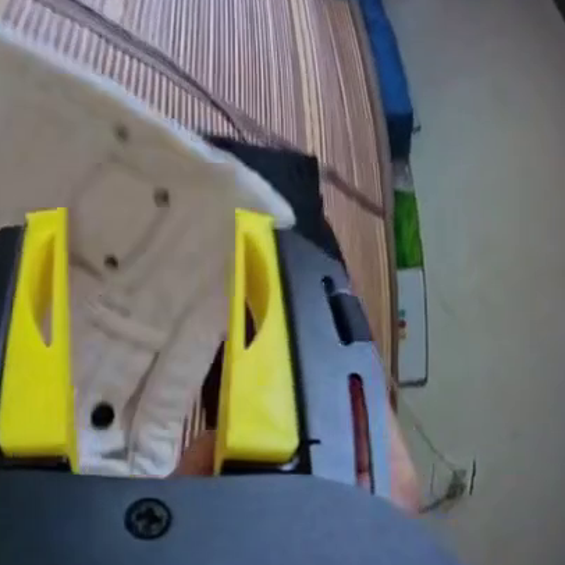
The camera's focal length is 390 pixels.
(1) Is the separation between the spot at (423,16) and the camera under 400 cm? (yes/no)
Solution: yes
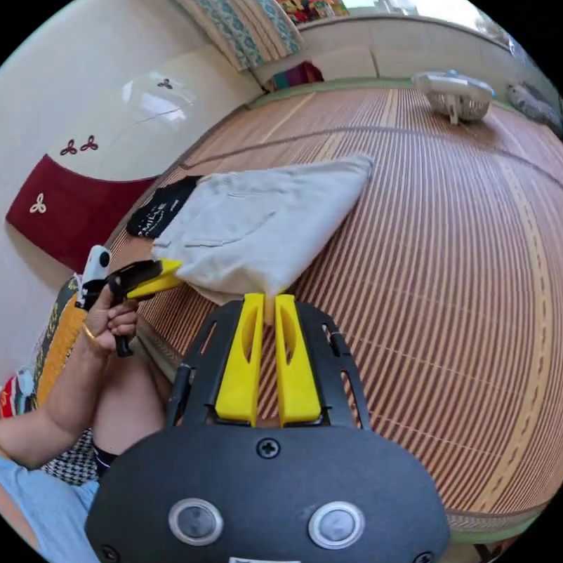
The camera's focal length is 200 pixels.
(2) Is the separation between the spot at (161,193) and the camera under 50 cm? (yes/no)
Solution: no
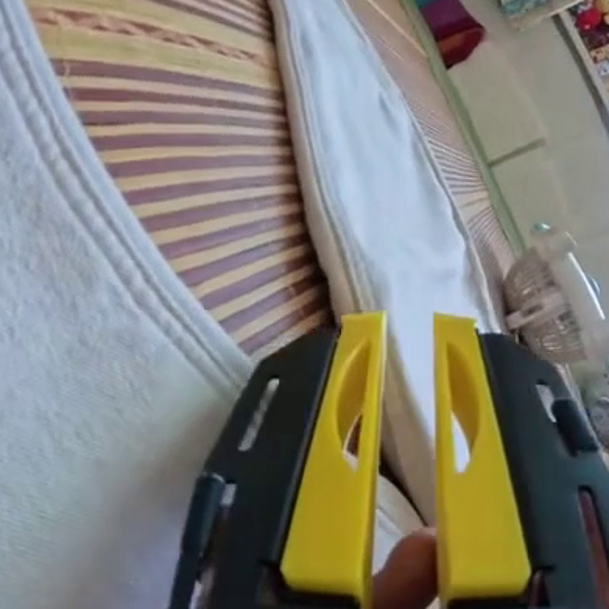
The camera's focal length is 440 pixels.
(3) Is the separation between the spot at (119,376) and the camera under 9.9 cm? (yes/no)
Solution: no
